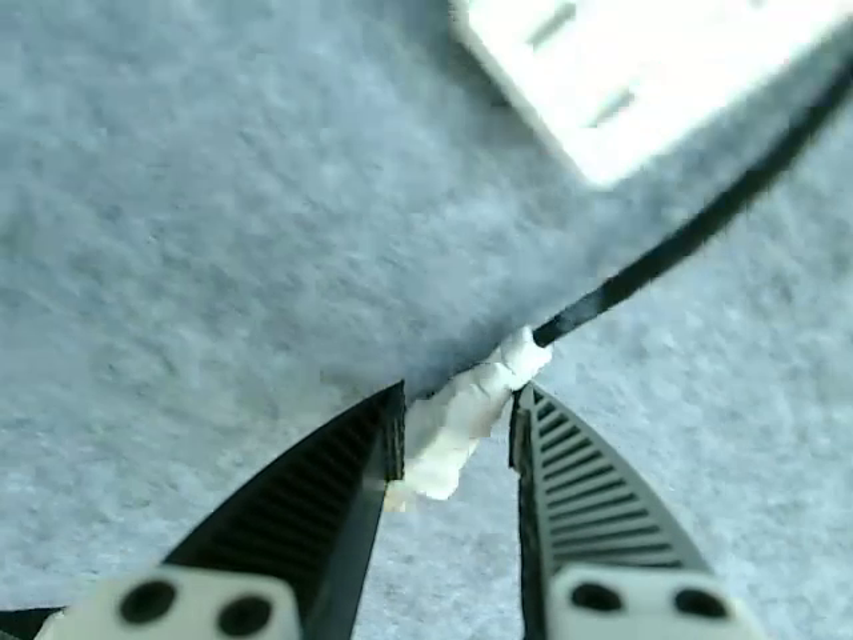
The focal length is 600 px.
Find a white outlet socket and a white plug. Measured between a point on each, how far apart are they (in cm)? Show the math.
White outlet socket: at (627, 67), depth ≈ 7.6 cm
White plug: at (447, 439), depth ≈ 13.4 cm
Gap in the image plane ≈ 6.2 cm
Depth gap = 13.4 - 7.6 = 5.8 cm
Total distance = √(gap in the image plane² + depth gap²) = √(6.2² + 5.8²) = 8.5 cm
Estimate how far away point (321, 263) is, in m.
0.12
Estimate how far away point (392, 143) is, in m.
0.10
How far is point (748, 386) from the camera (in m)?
0.12
